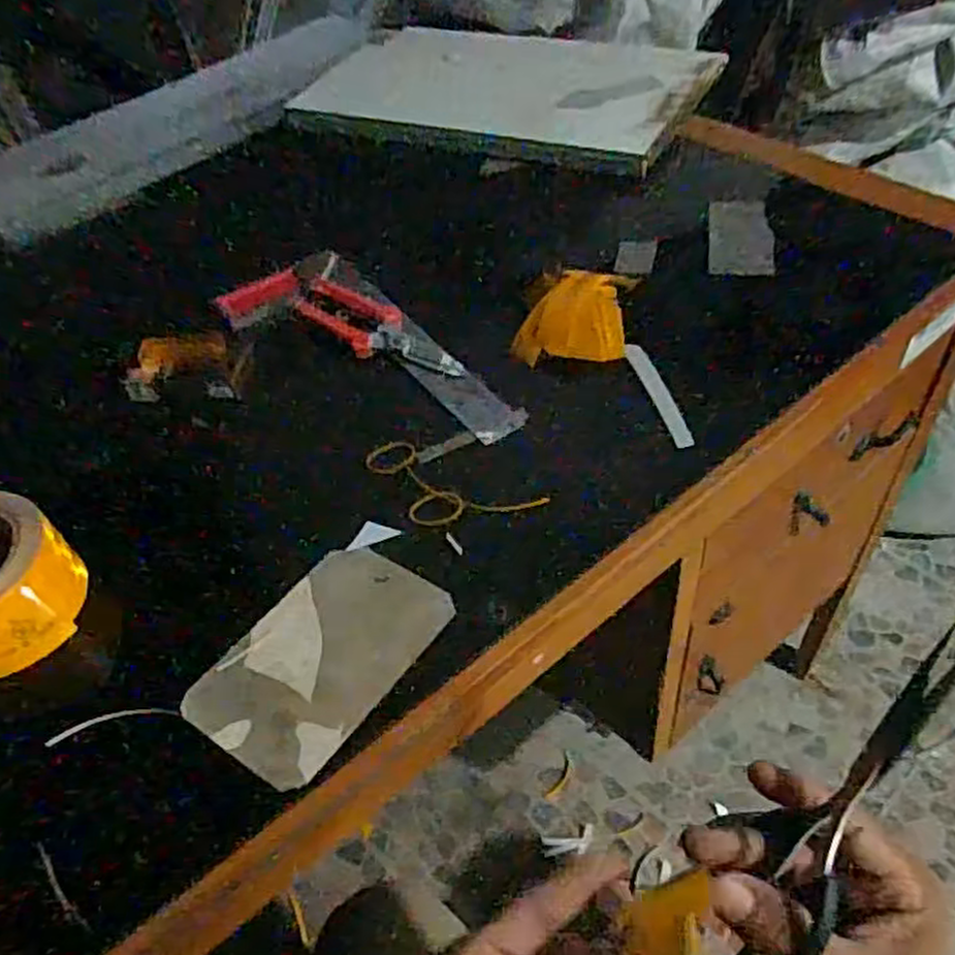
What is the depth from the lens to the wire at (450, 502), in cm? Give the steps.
Edges: (373, 449), (535, 511)
Actual span across the line of sight ~ 11.9 cm
Apparent span = sqrt((535 - 373)**2 + (511 - 449)**2) = 173 px
Focal length ~ 760 px
Depth = focal length * actual span / apparent span = 760 * 11.9 / 173 = 52.3 cm
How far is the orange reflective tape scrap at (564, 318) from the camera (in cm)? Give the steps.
Edges: (511, 343), (626, 343)
Actual span across the line of sight ~ 9.1 cm
Apparent span = 626 - 511 = 115 px
Depth = focal length * actual span / apparent span = 760 * 9.1 / 115 = 60.1 cm
